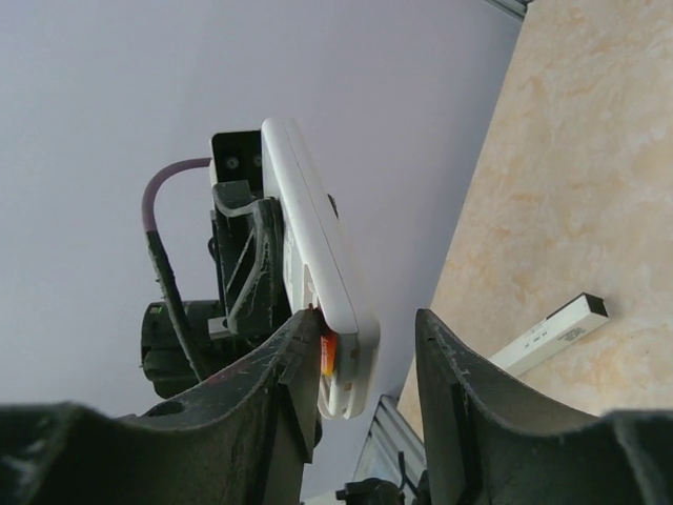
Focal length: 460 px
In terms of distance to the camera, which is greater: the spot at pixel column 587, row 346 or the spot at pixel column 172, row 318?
the spot at pixel column 587, row 346
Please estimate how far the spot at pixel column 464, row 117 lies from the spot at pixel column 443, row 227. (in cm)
19.6 cm
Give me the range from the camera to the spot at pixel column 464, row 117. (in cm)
77.9 cm
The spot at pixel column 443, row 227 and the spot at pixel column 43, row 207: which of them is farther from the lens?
the spot at pixel column 443, row 227
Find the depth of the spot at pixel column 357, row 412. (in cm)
15.1 cm
